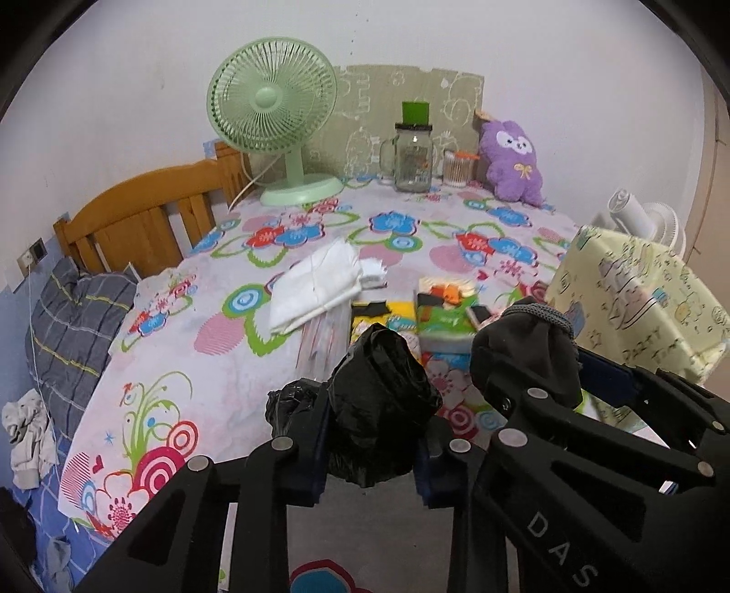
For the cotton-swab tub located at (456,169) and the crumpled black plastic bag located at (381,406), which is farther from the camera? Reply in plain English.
The farther one is the cotton-swab tub.
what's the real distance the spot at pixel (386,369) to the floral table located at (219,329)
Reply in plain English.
About 214 millimeters apart.
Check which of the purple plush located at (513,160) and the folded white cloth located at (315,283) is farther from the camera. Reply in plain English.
The more distant is the purple plush.
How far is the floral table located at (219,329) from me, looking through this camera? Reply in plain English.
Maybe 242 millimeters.
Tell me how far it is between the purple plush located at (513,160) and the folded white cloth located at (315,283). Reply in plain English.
Around 508 millimeters.
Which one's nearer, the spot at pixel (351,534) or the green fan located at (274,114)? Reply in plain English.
Closer: the spot at pixel (351,534)
